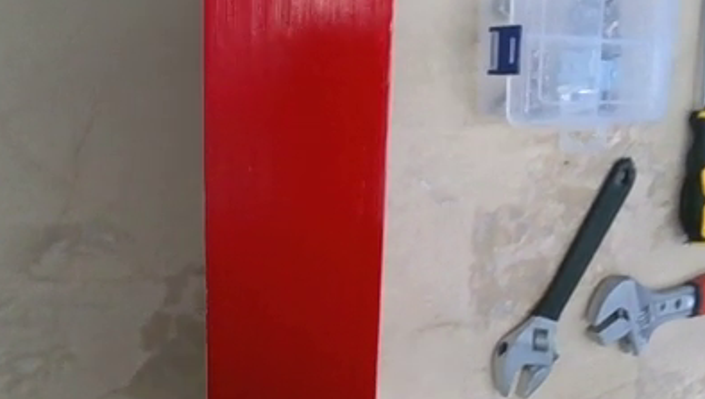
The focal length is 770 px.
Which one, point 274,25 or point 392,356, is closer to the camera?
point 274,25

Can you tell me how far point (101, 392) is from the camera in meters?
0.352

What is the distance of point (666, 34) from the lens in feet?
1.645

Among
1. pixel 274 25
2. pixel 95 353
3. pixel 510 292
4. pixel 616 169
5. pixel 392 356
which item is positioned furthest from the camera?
pixel 616 169

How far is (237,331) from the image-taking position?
90mm

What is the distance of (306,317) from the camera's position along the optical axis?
0.292ft

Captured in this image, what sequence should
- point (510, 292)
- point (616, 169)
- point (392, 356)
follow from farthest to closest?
point (616, 169) → point (510, 292) → point (392, 356)

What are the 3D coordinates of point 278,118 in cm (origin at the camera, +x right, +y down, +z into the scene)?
(-0.8, -0.9, 8.7)

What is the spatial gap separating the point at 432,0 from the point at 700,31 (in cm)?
26.1

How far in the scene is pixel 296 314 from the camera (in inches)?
3.51

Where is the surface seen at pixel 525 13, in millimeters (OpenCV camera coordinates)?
(94, -100, 435)

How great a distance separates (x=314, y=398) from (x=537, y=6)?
1.255 feet

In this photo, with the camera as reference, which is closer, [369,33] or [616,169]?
[369,33]

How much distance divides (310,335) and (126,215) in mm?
285

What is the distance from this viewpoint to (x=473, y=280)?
1.612ft

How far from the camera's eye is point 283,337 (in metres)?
0.090

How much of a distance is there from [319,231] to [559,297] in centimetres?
47.0

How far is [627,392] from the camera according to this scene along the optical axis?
604 millimetres

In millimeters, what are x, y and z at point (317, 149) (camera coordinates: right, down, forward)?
(-4, -5, 87)

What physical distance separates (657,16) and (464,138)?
0.146 meters

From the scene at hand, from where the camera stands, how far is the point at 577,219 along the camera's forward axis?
53.9 cm

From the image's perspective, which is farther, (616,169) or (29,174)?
(616,169)
